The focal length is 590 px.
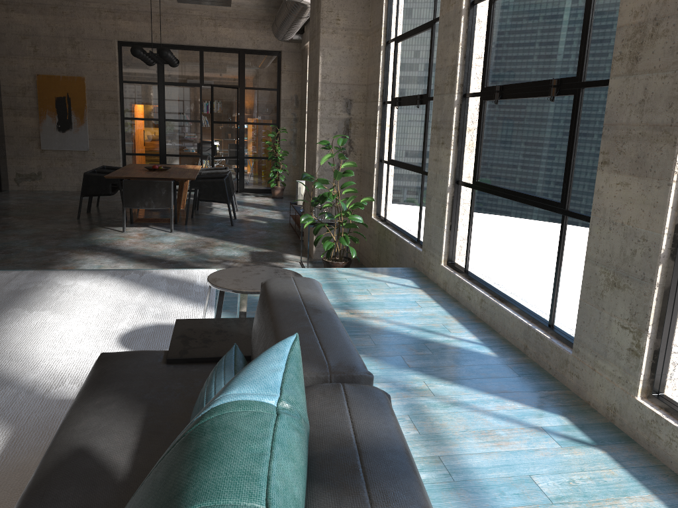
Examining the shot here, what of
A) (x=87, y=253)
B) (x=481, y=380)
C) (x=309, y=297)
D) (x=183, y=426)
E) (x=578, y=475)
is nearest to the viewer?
(x=183, y=426)

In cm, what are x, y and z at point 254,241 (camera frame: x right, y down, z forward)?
(-117, -18, 816)

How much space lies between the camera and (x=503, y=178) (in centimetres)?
366

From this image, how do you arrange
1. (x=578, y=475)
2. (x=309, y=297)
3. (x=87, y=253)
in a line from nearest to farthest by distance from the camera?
(x=309, y=297) → (x=578, y=475) → (x=87, y=253)

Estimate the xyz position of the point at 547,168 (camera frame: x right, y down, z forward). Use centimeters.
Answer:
(112, -46, 315)

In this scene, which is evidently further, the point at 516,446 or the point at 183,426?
the point at 516,446

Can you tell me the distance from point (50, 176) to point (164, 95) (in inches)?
116

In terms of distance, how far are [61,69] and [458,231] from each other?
10633 mm

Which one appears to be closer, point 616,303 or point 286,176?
point 616,303

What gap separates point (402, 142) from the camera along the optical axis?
5.74 metres

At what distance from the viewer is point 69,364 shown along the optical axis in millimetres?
2858

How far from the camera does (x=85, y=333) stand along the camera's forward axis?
10.7ft

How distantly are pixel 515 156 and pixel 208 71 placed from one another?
34.5 feet

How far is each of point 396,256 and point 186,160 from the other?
8567 millimetres

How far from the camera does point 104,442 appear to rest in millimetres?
1501

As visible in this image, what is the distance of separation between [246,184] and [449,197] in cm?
951

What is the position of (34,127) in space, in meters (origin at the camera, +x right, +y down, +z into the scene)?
(-6.27, -2.61, 12.09)

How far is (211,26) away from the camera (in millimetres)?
12277

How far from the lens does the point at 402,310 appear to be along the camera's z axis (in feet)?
12.9

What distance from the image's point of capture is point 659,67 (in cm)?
224

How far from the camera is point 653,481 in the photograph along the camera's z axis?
6.90ft

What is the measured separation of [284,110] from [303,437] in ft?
41.3
